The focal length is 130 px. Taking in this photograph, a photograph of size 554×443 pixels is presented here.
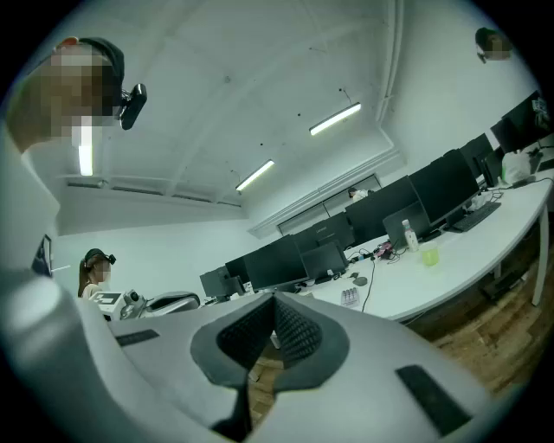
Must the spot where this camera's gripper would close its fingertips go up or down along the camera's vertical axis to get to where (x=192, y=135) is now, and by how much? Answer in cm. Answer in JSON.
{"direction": "up", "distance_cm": 172.4}

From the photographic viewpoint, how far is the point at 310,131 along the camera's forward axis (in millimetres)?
2229

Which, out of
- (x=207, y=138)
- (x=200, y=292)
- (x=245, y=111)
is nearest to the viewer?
(x=245, y=111)

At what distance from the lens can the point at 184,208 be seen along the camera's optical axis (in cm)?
294.8

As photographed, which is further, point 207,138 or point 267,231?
point 267,231

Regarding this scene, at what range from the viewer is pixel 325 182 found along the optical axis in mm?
3262

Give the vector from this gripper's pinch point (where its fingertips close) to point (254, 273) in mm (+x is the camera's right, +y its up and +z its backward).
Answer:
(-190, -362, -960)

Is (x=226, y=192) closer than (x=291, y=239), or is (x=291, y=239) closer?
(x=291, y=239)

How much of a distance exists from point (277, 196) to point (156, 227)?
337.6 cm

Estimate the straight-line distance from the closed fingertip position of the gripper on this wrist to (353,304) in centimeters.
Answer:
59.6

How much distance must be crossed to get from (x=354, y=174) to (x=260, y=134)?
258.0 centimetres

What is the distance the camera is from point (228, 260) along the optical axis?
328.9cm

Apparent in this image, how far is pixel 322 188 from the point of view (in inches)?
133.21

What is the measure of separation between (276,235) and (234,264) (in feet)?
9.518

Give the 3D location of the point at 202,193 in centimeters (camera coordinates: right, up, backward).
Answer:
(-221.5, 95.1, -354.5)

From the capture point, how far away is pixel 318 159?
3498 millimetres

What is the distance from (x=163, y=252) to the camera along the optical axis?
6.835ft

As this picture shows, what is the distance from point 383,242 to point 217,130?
10.139ft

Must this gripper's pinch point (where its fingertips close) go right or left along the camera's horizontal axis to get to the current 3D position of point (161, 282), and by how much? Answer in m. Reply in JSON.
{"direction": "left", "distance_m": 2.089}

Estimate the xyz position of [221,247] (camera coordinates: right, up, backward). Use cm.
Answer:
(-149.5, -58.5, -331.1)

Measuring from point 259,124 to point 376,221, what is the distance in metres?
2.743

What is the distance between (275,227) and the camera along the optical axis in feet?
14.812

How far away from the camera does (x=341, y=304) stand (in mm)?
524

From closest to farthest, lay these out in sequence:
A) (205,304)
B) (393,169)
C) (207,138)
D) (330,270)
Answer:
(330,270) < (205,304) < (207,138) < (393,169)

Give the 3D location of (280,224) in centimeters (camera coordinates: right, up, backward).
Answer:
(10.1, 2.1, -464.8)

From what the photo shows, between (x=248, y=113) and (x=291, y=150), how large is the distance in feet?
5.327

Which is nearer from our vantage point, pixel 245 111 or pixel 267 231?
pixel 245 111
